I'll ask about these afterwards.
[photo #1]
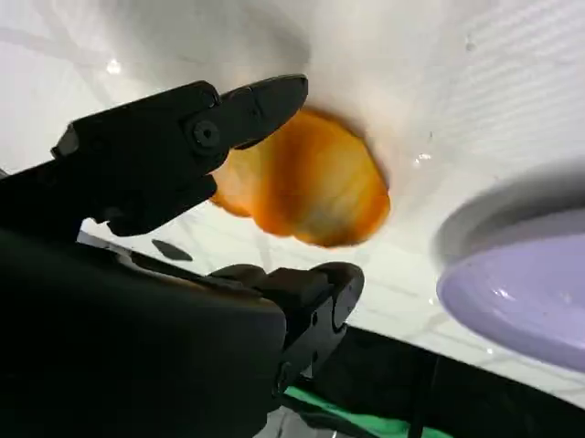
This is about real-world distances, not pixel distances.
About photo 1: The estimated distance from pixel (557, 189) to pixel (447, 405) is 677 millimeters.
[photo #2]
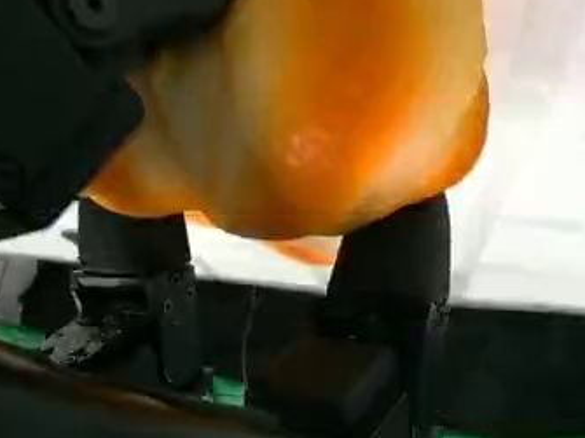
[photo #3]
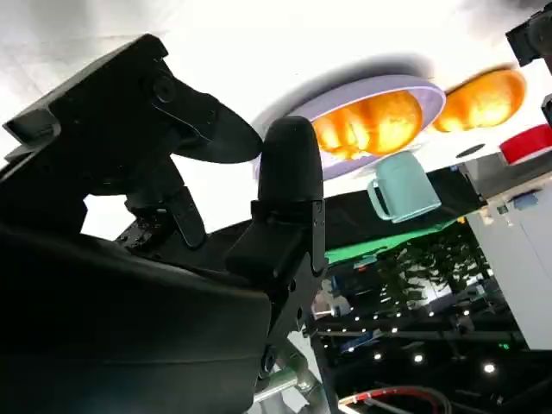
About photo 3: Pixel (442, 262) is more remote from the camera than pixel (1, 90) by 3620 millimeters.
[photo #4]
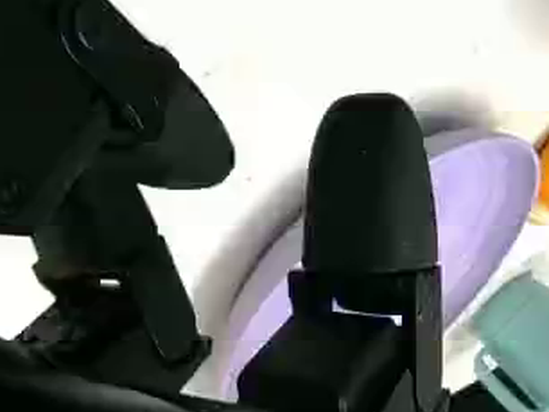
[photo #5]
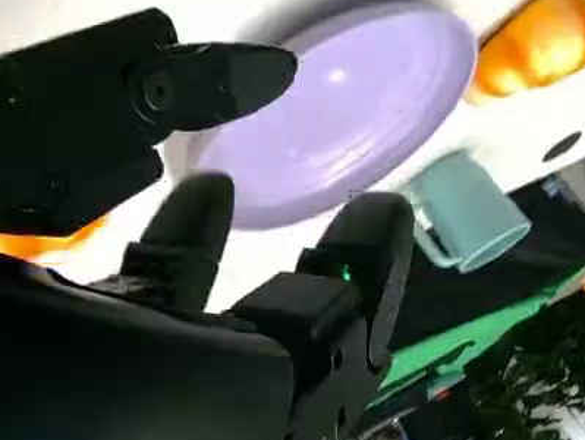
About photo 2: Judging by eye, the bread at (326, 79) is 103 millimeters from the camera.
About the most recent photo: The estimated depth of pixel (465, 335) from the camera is 1071 millimeters.
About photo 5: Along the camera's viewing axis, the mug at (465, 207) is 528 millimeters out.
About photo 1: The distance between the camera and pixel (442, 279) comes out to 193 millimeters.
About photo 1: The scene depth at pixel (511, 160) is 144 millimeters.
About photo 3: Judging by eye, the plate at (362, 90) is 254 millimeters from the camera.
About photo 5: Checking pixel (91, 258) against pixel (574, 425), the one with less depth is pixel (91, 258).
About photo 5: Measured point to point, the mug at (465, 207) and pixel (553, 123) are 186 millimeters apart.
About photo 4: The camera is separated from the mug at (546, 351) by 492 millimeters.
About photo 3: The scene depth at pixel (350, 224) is 976 millimeters.
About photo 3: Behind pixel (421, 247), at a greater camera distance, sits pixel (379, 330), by 1004 millimeters.
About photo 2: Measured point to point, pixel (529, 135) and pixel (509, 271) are 174 millimeters apart.
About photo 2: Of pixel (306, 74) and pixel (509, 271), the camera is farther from pixel (509, 271).
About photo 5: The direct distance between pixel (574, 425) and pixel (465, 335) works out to 3423 millimeters.
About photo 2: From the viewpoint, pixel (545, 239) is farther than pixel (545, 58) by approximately 135 millimeters.
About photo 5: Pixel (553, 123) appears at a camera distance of 625 millimeters.
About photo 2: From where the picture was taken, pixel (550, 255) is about 318 millimeters away.
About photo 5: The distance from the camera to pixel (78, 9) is 225 millimeters.
